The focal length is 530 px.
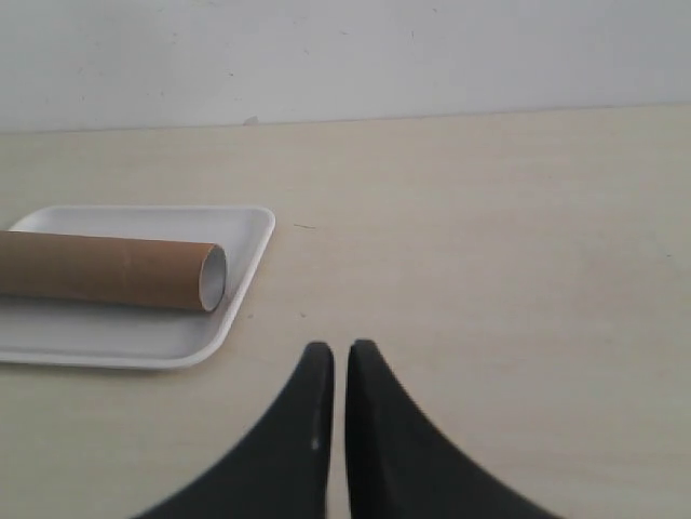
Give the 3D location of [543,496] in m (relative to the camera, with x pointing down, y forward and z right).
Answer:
(0.130, 0.269, 0.100)

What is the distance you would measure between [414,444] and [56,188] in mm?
643

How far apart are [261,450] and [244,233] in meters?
0.43

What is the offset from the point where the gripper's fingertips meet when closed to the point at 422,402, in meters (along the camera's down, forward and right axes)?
(0.068, 0.202, 0.048)

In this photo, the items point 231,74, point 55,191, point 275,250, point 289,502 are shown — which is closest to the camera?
point 289,502

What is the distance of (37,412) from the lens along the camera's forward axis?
34.6 cm

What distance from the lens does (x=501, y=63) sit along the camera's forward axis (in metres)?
0.63

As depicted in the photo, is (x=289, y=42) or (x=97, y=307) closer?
(x=97, y=307)

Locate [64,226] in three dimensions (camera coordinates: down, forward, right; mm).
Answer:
(-11, 536, -279)

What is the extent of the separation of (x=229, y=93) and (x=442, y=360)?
1.607 ft

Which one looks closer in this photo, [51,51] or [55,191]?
[55,191]

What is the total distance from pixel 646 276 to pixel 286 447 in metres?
0.40

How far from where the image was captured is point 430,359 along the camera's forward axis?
0.35 m

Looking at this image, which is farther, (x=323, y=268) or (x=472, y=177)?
(x=472, y=177)

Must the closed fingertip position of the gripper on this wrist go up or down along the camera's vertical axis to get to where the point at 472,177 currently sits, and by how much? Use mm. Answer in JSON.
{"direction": "up", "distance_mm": 93}

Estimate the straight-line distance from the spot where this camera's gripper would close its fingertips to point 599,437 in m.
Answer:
0.23

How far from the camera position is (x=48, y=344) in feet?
1.30

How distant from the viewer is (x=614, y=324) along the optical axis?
36.0 centimetres

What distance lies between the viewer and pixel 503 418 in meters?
0.31

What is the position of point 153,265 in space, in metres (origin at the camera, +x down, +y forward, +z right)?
(0.020, 0.390, -0.139)

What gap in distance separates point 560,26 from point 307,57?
293mm

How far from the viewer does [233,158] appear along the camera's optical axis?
2.097ft

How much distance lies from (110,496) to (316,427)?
0.881 ft

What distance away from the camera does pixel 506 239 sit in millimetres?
451

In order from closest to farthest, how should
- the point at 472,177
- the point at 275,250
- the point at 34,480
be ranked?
the point at 34,480
the point at 275,250
the point at 472,177

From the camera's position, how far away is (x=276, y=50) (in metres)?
0.66

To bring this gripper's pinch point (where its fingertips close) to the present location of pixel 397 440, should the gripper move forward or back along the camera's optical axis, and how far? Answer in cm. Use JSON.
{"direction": "back", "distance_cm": 4.2}
